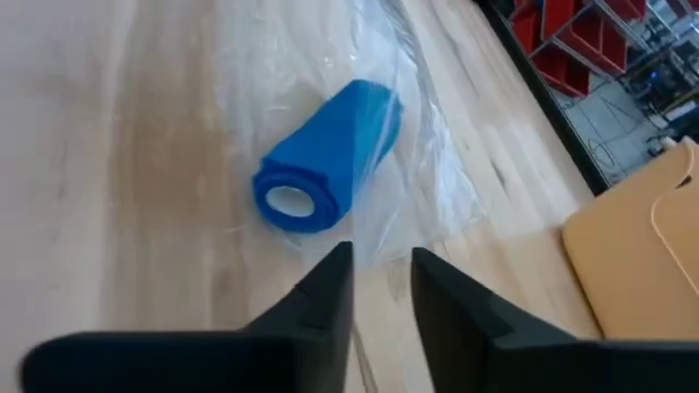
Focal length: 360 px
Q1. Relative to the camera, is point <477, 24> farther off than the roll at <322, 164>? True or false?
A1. True

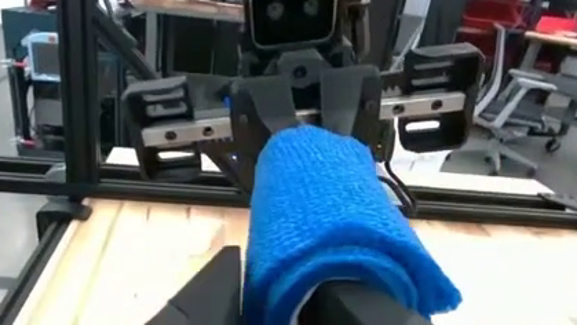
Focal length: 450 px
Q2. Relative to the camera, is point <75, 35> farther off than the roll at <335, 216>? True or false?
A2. True

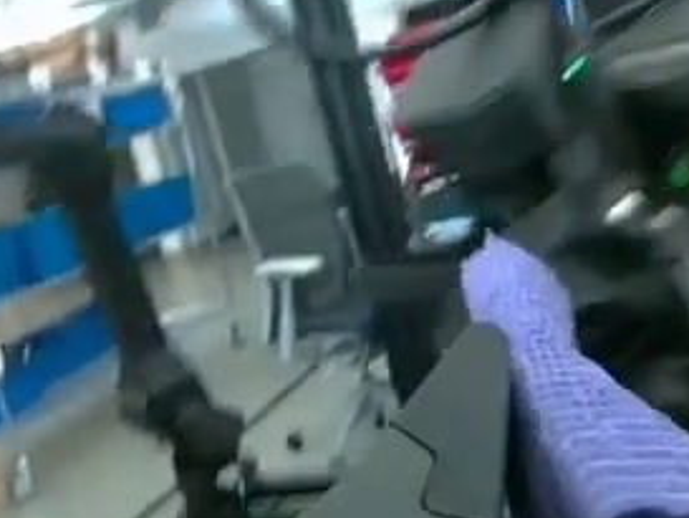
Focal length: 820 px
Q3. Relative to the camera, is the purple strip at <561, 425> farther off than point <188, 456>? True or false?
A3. False

